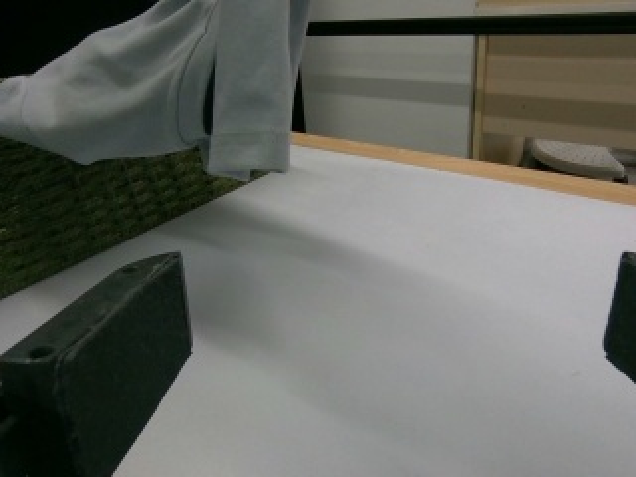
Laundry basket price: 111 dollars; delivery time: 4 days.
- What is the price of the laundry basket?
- 111 dollars
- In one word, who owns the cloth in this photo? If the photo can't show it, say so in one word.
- Unknown
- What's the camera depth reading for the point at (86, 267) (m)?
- 0.371 meters.
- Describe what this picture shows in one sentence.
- A pale grey garment hangs over the side of a dark woven basket on a white table, with two dark gripper fingers in the foreground.
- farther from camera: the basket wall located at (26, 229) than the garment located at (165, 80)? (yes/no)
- Yes.
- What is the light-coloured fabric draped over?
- The fabric is draped over the edge of a dark woven basket.
